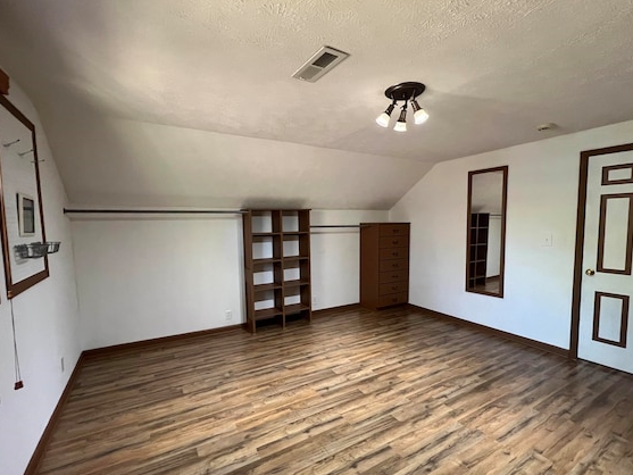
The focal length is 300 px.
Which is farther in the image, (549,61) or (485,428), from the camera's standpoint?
(485,428)

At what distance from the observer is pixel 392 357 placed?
3229 mm

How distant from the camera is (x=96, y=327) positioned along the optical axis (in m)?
3.29

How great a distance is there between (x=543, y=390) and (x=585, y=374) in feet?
2.10

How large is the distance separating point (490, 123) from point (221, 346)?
3677 mm

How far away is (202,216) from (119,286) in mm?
1236

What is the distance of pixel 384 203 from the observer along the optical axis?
522 centimetres

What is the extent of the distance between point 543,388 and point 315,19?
10.8 feet

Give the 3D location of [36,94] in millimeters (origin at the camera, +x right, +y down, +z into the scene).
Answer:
(-1936, -983, 2094)

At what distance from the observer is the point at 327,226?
480 cm

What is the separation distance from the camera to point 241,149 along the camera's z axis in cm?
319

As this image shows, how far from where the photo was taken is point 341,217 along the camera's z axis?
493 cm

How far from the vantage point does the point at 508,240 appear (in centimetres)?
370

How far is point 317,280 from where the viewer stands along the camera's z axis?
4768mm

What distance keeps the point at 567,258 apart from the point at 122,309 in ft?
16.2

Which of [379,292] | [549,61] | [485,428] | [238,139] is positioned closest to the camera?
[549,61]

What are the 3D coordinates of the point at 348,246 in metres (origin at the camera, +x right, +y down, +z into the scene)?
(0.53, 0.15, 5.05)

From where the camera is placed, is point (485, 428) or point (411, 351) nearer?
point (485, 428)

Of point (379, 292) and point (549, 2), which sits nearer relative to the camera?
point (549, 2)

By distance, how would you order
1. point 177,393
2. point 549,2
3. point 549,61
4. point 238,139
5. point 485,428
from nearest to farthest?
point 549,2 < point 549,61 < point 485,428 < point 177,393 < point 238,139

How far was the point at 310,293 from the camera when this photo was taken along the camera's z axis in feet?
14.5

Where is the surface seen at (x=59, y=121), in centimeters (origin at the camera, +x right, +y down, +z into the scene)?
(-206, -93, 242)

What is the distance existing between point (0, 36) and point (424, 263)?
486cm
